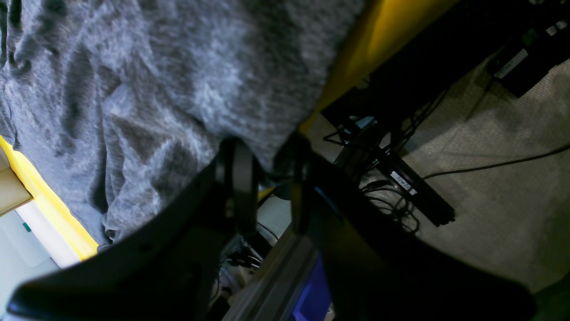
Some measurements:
Is point x=80, y=273 in excess of 2cm from the lens? (Y/N) Y
What's the straight distance from point x=122, y=261 over to point x=181, y=216? In centimetres, please. A rough figure will do. ~2cm
What distance separates point x=122, y=261 from the camera? In centimetres, please. A rough figure will do. ~5cm
how far away is point x=141, y=247 from the camera in this shot
In centimetres, please. A rough figure will do. ~6cm
Could you estimate how far point x=181, y=216 is from the camera? In centimetres, please. A rough figure will do. ~7cm
please estimate depth for point x=139, y=249
In centimetres, please. A rough figure will do. ~6cm
How far would I have to move to get from point x=80, y=273 to point x=139, y=249 in a straight line? In centimetres, please. A rough figure will do. ~1cm
Could you estimate how far point x=105, y=265 is from the camera? In centimetres, please. A rough figure will do. ~5cm
